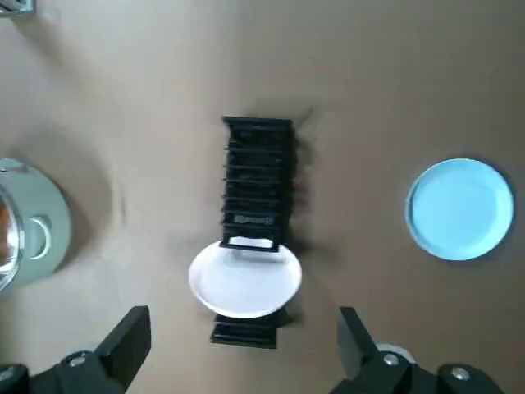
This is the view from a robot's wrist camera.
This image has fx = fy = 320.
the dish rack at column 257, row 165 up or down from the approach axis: up
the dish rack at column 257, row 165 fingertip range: 43.5cm
